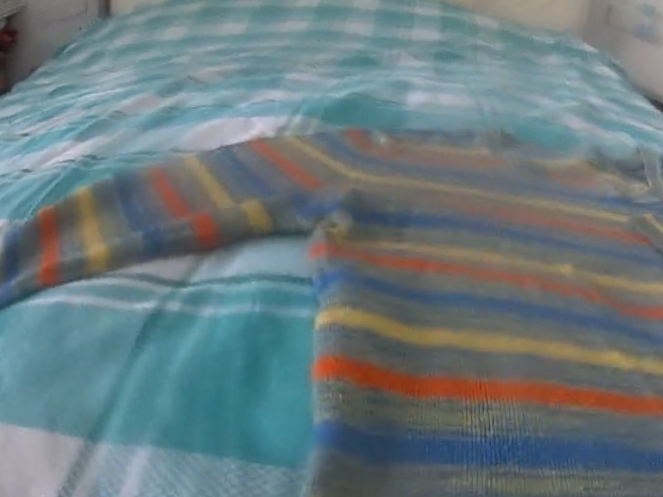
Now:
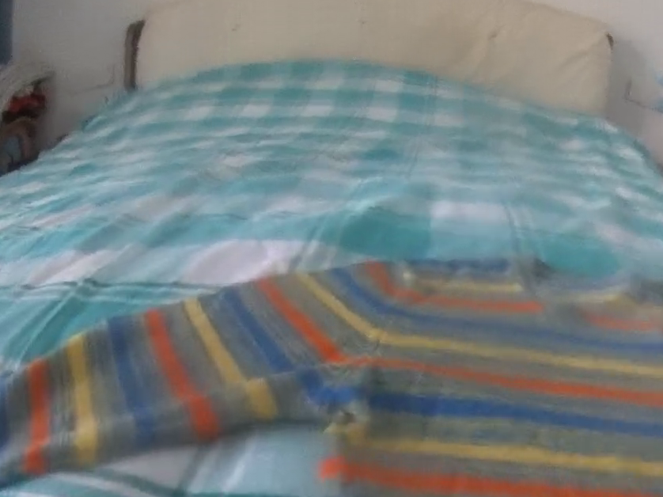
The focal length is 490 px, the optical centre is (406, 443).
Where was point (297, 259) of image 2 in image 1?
[284, 128]
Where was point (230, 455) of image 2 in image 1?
[228, 256]
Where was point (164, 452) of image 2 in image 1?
[168, 259]
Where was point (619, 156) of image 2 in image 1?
[594, 72]
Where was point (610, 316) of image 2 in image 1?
[569, 176]
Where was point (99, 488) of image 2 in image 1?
[108, 284]
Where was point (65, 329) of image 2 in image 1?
[71, 187]
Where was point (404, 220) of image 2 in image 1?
[382, 103]
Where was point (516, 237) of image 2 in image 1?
[485, 118]
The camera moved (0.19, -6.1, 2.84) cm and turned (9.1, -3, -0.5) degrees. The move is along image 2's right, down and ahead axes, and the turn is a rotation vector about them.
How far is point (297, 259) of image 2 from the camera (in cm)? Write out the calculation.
Same point in image 1: (284, 128)
Lens distortion: too large to triangulate
Estimated depth ≈ 32.6 cm
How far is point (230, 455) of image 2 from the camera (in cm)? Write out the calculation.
Same point in image 1: (228, 256)
Lens distortion: too large to triangulate
Estimated depth ≈ 19.8 cm
